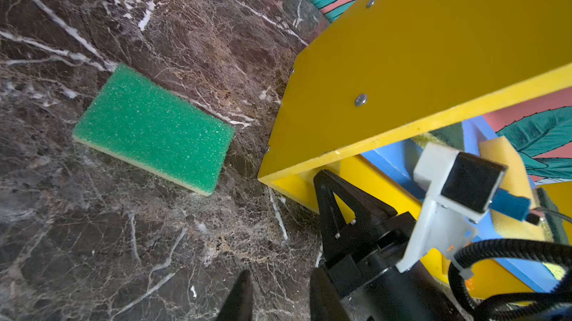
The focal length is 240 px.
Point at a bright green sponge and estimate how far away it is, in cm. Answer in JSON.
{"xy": [154, 128], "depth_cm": 20.6}
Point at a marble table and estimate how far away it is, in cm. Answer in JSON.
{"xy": [56, 234], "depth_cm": 16.9}
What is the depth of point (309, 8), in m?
0.433
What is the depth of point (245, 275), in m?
0.092
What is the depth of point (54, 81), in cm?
19.1
